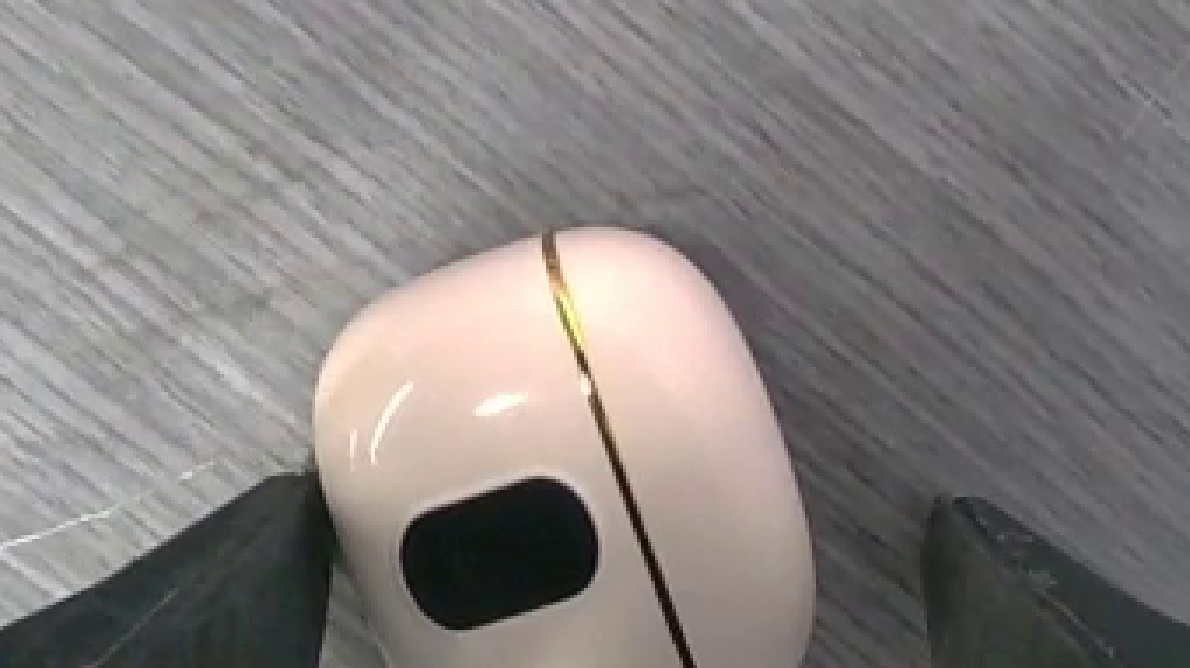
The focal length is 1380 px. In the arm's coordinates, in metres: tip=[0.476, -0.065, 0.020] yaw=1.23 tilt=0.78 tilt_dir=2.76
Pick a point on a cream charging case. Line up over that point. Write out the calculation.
Cream charging case: pixel (558, 477)
Going straight down, the gripper lands at: (620, 527)
Error right in the picture ≈ -0.006 m
Error up in the picture ≈ 0.008 m
Picture right, in the arm's axes = (cos(yaw), sin(yaw)) = (cos(1.23), sin(1.23)) = (0.334, 0.942)
Picture up, in the arm's axes = (-sin(yaw), cos(yaw)) = (-0.942, 0.334)
Move = error right * picture right + error up * picture up = -0.006 * (0.334, 0.942) + 0.008 * (-0.942, 0.334) = (-0.010, -0.003) m
New position = tip + move = (0.476, -0.065) + (-0.010, -0.003) = (0.466, -0.068) m
Length of the move = sqrt((-0.010)^2 + (-0.003)^2) = 0.010 m
Lined up already (within 0.02 m)? 0.010 < 0.02, so yes
